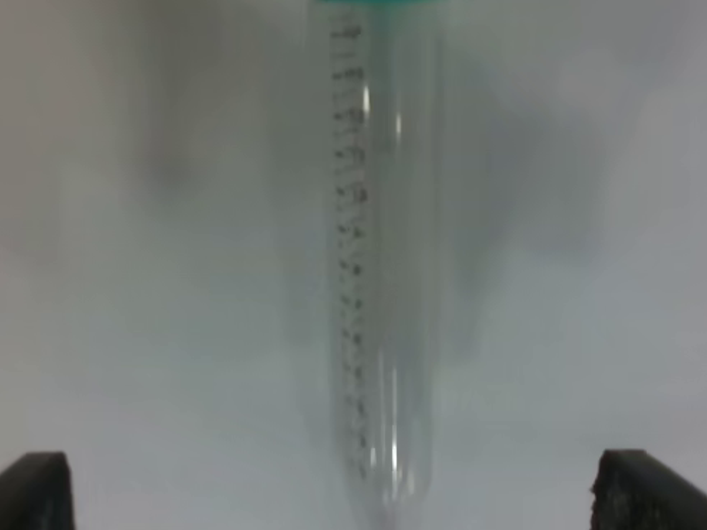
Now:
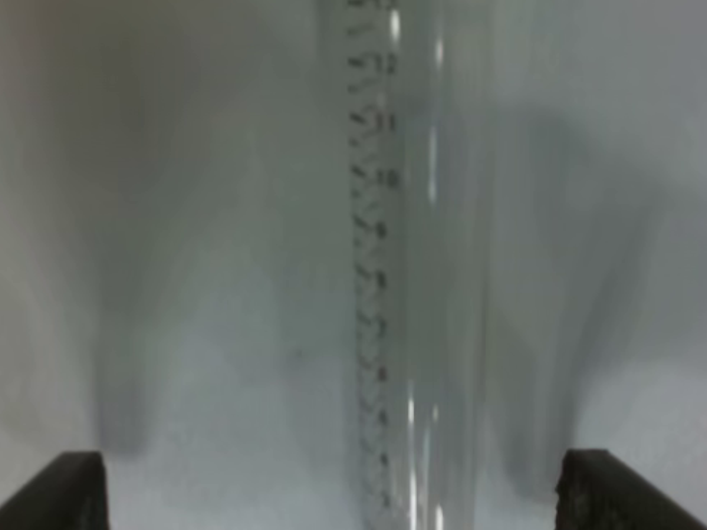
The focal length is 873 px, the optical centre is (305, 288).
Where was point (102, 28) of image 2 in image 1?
[168, 91]
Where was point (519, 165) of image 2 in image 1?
[475, 196]
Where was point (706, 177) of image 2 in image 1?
[614, 206]
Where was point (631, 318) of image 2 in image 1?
[562, 314]
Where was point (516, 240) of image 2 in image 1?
[474, 253]
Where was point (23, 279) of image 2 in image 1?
[97, 280]
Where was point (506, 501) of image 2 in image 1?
[470, 463]
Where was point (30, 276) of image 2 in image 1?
[102, 278]
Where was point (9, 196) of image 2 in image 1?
[90, 216]
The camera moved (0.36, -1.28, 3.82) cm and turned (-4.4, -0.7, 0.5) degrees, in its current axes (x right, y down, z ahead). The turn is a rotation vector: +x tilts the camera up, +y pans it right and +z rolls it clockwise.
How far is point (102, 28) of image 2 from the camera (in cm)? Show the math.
In image 1: (168, 91)
Lens distortion: small
With the camera's turn undone = (168, 91) rotated by (4.4, 0.7, -0.5) degrees = (174, 21)
Parallax in x = 174 - 102 = 72 px
Pixels from centre = 174 - 305 = -131 px
Depth = (focal length * move right - pixels from centre * move ahead) / parallax = (873 * 0.36 - (-131) * 3.82) / 72 = (314.28 - (-500.42)) / 72 = 814.7 / 72 = 11.3 cm
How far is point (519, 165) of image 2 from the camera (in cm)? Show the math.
In image 1: (475, 196)
Lens distortion: small
With the camera's turn undone = (475, 196) rotated by (4.4, 0.7, -0.5) degrees = (487, 126)
Parallax in y = 126 - 165 = -39 px
Pixels from centre = 126 - 288 = -162 px
Depth = (focal length * move down - pixels from centre * move ahead) / parallax = (873 * (-1.28) - (-162) * 3.82) / (-39) = (-1117.44 - (-618.84)) / (-39) = -498.6 / (-39) = 12.8 cm
